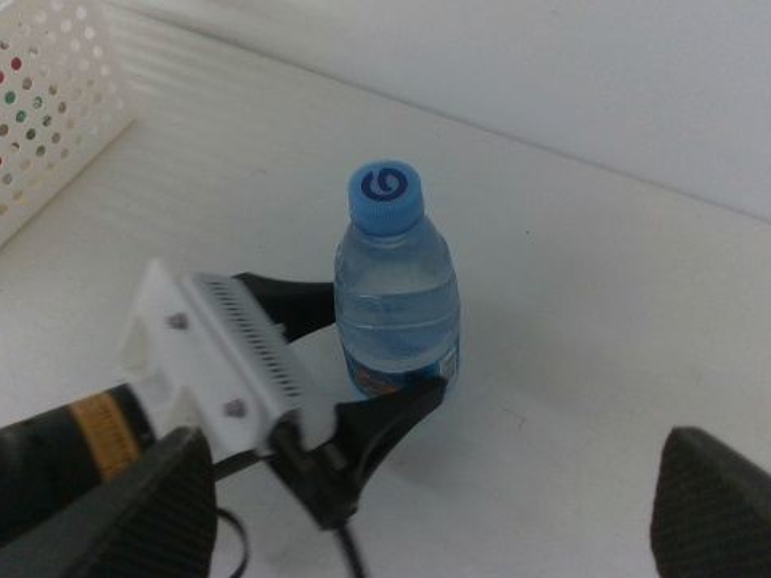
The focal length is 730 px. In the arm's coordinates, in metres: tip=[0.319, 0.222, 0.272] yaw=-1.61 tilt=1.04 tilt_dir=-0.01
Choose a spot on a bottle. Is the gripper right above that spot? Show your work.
Bottle: at (395, 289)
Where the gripper would land: below the image
Error right in the image ≈ -0.014 m
Error up in the image ≈ 0.153 m
Image right, in the arm's axes = (cos(yaw), sin(yaw)) = (cos(-1.61), sin(-1.61)) = (-0.039, -0.999)
Image up, in the arm's axes = (-sin(yaw), cos(yaw)) = (0.999, -0.039)
Move = error right × image right + error up × image up = -0.014 × (-0.039, -0.999) + 0.153 × (0.999, -0.039) = (0.153, 0.008) m
Target = tip + move = (0.319, 0.222) + (0.153, 0.008) = (0.472, 0.230) m
Length of the move = √(0.153² + 0.008²) = 0.153 m
Lined up (within 0.02 m)? 0.153 ≥ 0.02, so no
